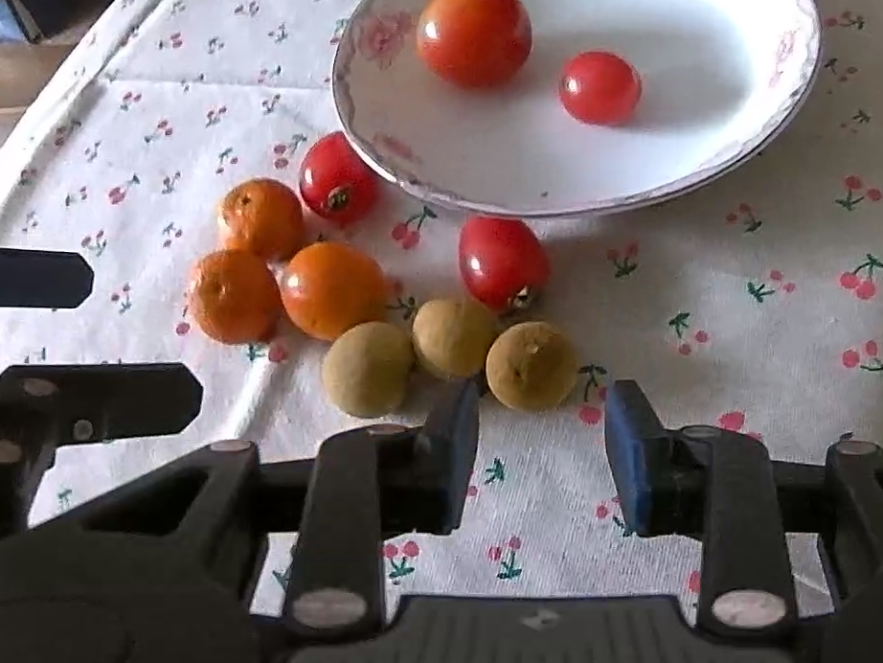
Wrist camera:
I'm about to grab the small tomato @ (599, 88). How wide is it? Tell me briefly.
Answer: My estimate is 29 millimetres.
How far off is the large tomato @ (474, 34) from whoever took this picture? Tell me briefly.
Answer: 253 millimetres.
Between the small tomato @ (599, 88) and the white flowered plate @ (761, 15), what's the distance? Tell me briefly.
Answer: roughly 79 millimetres
